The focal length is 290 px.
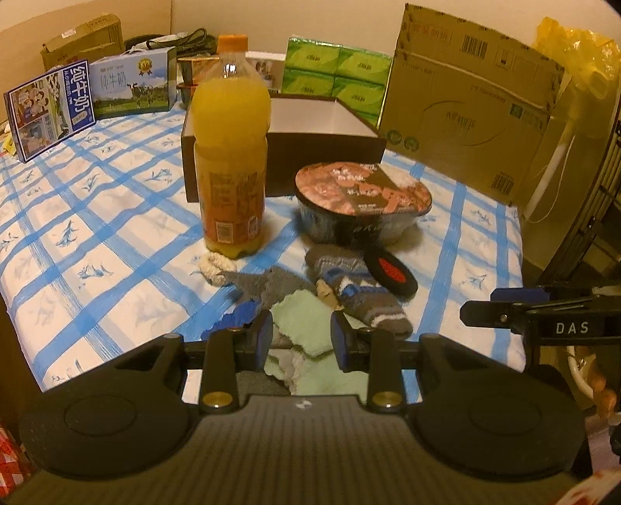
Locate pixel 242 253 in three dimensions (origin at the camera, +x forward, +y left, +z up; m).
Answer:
(0.393, 0.083, -0.010)

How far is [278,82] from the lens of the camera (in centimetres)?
69.3

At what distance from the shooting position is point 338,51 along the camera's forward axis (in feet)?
1.96

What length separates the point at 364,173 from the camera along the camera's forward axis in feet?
1.40

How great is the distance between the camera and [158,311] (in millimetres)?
302

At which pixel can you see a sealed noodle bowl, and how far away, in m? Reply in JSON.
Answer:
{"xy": [363, 202], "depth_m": 0.361}

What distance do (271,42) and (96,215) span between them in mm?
1260

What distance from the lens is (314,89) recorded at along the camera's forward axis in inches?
26.29

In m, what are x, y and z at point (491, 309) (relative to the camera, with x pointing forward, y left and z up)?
(0.167, -0.130, -0.044)

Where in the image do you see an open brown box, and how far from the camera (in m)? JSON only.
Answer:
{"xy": [311, 155], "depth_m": 0.450}

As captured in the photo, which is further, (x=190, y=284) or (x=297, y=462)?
(x=190, y=284)

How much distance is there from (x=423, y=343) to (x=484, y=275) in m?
0.43

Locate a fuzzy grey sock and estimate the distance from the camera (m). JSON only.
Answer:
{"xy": [268, 284], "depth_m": 0.273}

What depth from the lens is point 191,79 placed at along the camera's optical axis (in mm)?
719

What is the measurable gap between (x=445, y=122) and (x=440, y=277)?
41.0 cm

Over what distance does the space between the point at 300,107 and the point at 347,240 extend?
1.301ft

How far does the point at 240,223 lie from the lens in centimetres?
34.9

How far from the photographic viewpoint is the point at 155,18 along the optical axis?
1210mm

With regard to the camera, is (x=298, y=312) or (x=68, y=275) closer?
(x=298, y=312)

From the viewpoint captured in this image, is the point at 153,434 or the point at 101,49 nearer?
the point at 153,434

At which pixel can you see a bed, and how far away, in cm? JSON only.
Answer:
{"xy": [97, 218], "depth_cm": 39.3}

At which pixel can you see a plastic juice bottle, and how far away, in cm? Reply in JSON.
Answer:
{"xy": [232, 148], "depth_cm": 27.9}

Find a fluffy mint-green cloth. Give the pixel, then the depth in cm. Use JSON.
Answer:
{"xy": [307, 326], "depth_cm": 25.3}
